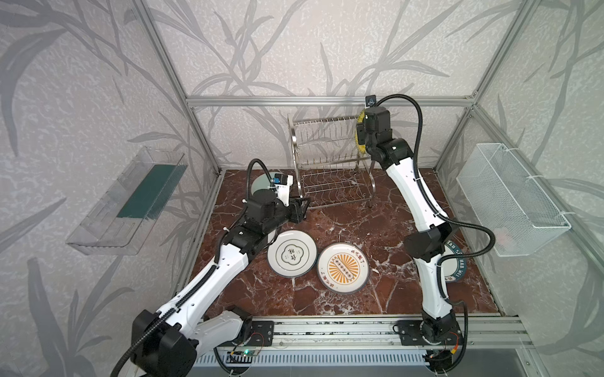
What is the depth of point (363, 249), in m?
0.943
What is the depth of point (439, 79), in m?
0.927
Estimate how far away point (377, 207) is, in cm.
108.3
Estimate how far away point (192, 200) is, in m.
1.064
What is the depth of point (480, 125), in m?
0.931
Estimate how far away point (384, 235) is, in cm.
99.2
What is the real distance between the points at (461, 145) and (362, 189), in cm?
50.9
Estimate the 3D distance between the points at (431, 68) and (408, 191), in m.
0.609
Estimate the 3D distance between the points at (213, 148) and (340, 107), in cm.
66.4
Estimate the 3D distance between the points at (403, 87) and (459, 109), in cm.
28.6
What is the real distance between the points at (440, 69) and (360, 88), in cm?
31.2
